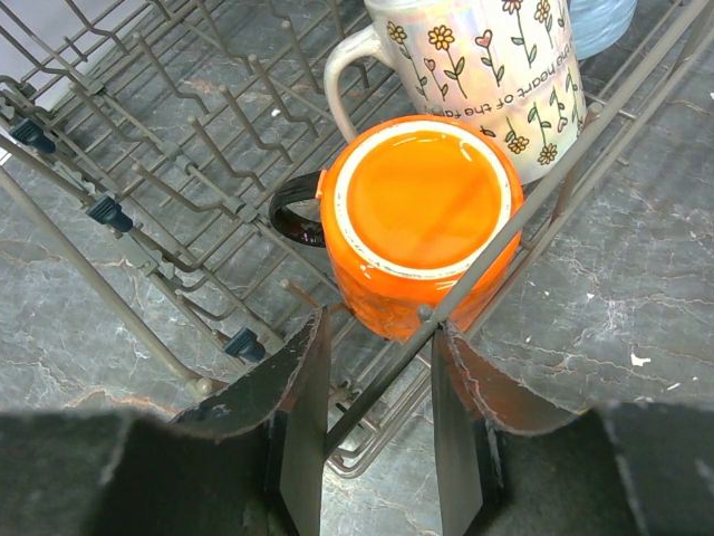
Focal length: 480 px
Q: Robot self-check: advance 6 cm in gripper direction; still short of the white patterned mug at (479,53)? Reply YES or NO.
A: YES
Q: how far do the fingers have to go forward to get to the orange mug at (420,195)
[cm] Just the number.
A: 6.6
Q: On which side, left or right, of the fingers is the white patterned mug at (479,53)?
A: right
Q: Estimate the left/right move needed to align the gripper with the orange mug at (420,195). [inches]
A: right: 0.6
